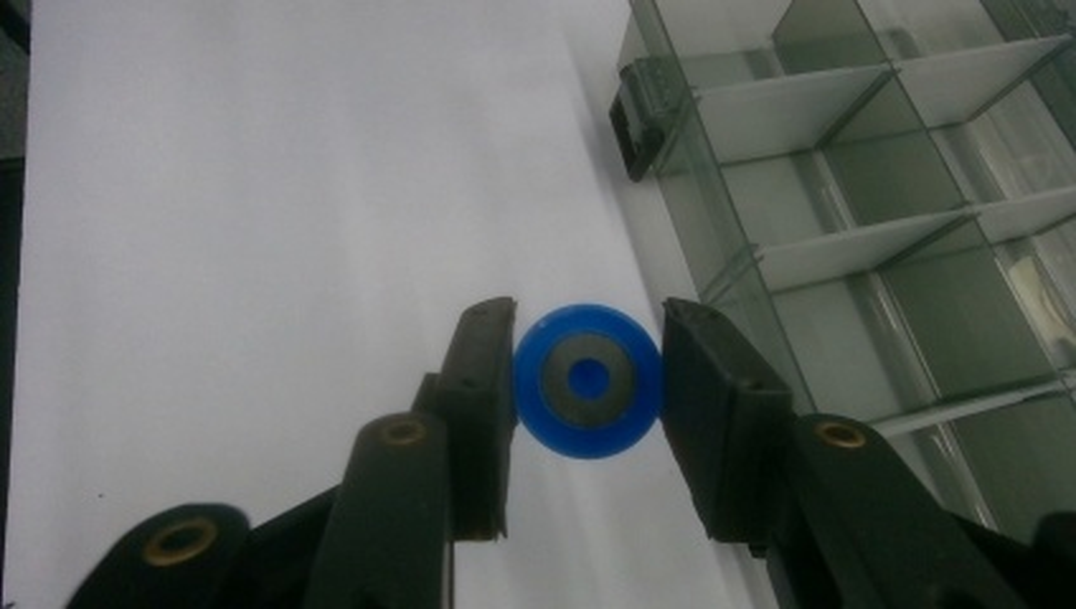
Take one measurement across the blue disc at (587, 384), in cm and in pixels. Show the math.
Physical size ≈ 2.4 cm
Opposite edges: (587, 305), (587, 458)
Size in the image = 458 - 305 = 153 px
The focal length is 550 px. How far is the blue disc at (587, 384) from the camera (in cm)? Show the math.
Distance = focal length × physical size / size in the image = 550 × 2.4 / 153 = 8.6 cm
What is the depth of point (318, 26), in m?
0.20
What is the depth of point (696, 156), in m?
0.15
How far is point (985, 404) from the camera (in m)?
0.13
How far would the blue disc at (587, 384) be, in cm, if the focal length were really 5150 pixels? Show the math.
Distance = focal length × physical size / size in the image = 5150 × 2.4 / 153 = 80.8 cm
